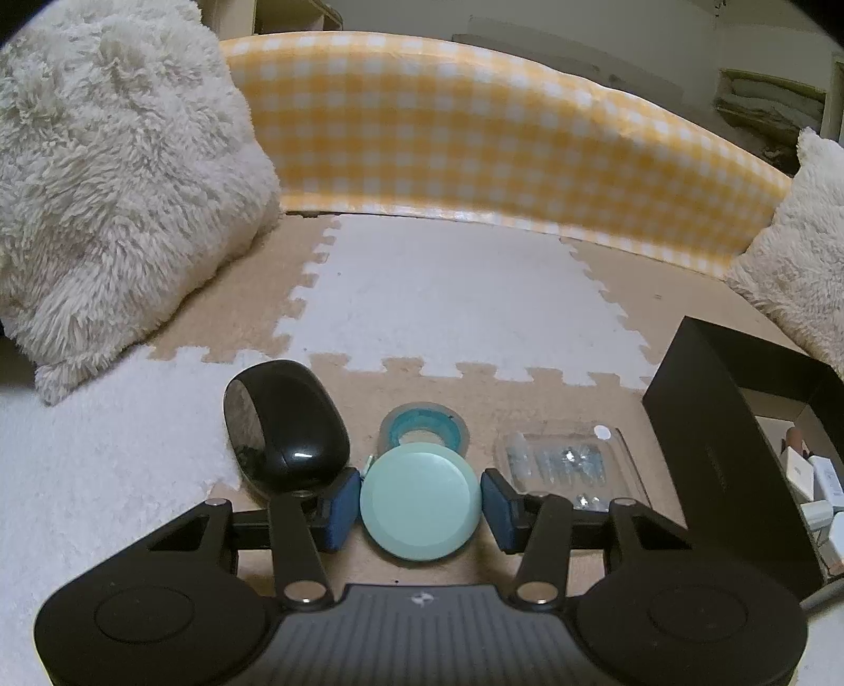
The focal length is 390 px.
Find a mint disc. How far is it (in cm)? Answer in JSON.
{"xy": [420, 504], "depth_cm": 14.3}
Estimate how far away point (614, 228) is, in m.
0.464
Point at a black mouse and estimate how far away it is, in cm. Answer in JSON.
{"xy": [284, 422], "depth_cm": 16.1}
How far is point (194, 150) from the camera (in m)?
0.229
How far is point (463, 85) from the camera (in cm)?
32.7
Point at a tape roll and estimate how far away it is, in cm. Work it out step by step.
Location: (423, 425)
Edges: (380, 427), (468, 430)
Size in the image = √((468 - 380)² + (430 - 427)²) = 88 px
True size ≈ 4.3 cm
Depth = focal length · true size / size in the image = 390 · 4.3 / 88 = 19.1 cm
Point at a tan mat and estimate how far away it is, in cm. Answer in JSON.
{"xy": [677, 295], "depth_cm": 39.4}
